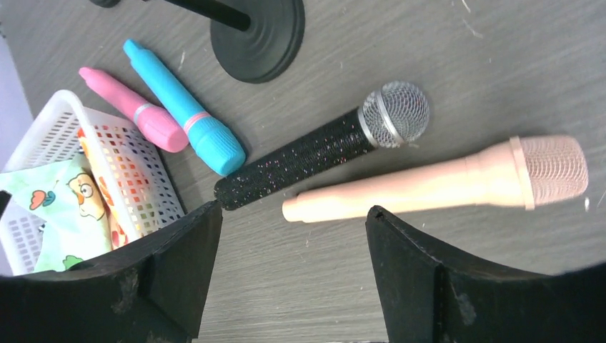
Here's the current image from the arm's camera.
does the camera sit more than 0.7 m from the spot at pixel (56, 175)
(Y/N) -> N.
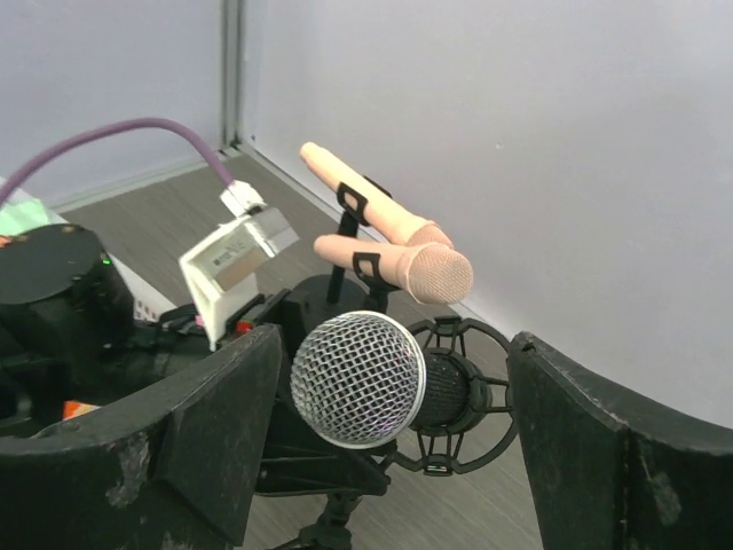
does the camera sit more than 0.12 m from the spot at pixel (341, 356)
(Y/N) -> Y.
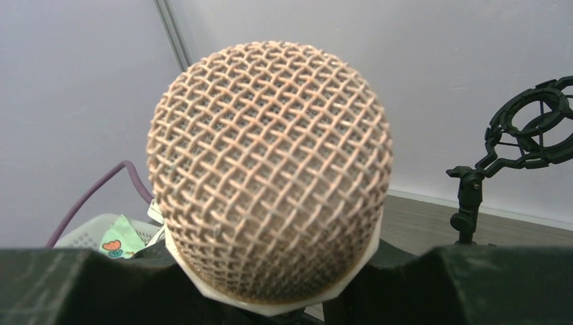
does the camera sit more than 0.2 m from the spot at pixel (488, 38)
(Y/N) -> Y.
